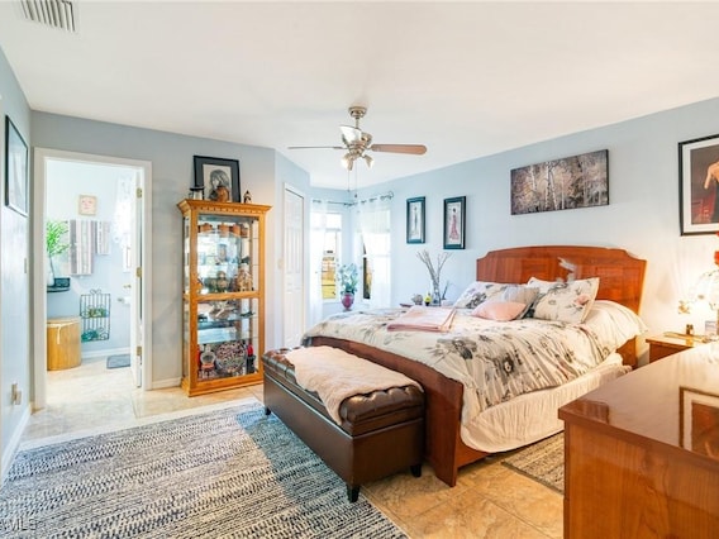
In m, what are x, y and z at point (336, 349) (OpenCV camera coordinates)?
(-0.18, 0.62, 3.07)

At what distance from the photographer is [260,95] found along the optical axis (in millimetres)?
2969

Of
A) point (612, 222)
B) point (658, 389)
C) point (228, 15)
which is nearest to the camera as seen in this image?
point (658, 389)

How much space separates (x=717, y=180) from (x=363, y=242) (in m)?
4.48

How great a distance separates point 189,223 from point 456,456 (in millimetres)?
3028

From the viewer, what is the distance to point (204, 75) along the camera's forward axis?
8.68ft

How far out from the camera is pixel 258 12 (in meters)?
1.96

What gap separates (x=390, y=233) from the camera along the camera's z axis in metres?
6.14

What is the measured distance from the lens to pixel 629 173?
351cm

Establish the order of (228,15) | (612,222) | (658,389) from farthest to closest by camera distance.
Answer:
(612,222), (228,15), (658,389)

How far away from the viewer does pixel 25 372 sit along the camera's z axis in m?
3.09

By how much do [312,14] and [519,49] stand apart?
122 cm

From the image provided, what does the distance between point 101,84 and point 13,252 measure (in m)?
1.33

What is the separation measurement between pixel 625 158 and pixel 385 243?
11.1ft

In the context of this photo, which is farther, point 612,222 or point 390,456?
point 612,222

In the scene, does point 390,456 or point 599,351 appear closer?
point 390,456

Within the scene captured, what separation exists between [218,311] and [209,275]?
0.38 metres

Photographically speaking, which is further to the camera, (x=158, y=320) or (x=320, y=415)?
(x=158, y=320)

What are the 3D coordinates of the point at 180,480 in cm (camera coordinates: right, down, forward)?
(-103, 121, 226)

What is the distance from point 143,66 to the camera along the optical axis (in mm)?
2532

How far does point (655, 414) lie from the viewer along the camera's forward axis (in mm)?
897

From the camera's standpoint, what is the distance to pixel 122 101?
10.2ft

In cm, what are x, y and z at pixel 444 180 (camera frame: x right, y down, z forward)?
(112, -117, 521)
